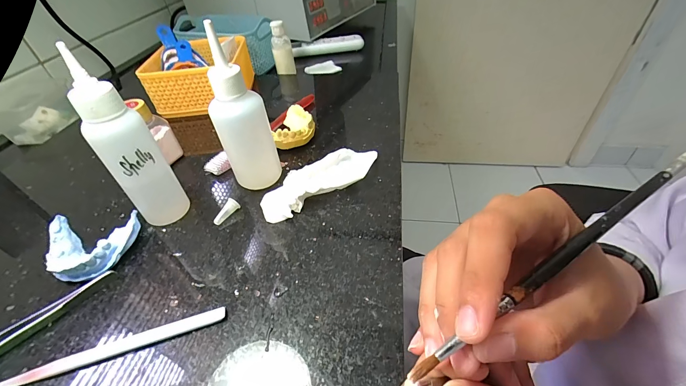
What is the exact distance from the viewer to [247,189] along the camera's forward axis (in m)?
0.300

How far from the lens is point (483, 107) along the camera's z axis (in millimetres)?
1245

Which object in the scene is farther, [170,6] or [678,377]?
[170,6]

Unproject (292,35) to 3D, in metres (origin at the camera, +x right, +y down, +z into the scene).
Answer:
(-0.107, -0.331, 0.631)

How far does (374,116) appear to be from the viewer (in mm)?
392

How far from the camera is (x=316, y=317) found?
20.4 centimetres

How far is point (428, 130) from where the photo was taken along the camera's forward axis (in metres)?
1.393

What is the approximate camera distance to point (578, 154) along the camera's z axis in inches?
53.50

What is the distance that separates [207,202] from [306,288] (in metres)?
0.145

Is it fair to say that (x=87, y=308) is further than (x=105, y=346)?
Yes

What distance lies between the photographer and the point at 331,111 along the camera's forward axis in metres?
0.408

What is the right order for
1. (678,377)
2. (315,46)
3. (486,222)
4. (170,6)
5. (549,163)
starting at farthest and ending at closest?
(549,163) → (170,6) → (315,46) → (678,377) → (486,222)

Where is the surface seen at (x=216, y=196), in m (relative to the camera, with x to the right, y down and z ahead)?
(-0.127, 0.004, 0.301)

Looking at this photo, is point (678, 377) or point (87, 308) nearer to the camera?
point (678, 377)

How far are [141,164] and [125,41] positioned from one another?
93.4 cm

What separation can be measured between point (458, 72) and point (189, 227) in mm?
1104

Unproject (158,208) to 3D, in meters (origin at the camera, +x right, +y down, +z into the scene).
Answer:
(-0.163, 0.014, 0.266)

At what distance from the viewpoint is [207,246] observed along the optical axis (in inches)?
10.06

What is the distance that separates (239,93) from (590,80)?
4.517 ft

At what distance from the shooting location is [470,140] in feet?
4.552

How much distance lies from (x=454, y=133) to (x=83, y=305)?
1400mm

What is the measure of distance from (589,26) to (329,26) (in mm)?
863

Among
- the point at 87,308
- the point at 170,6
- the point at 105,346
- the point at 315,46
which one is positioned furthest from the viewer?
the point at 170,6
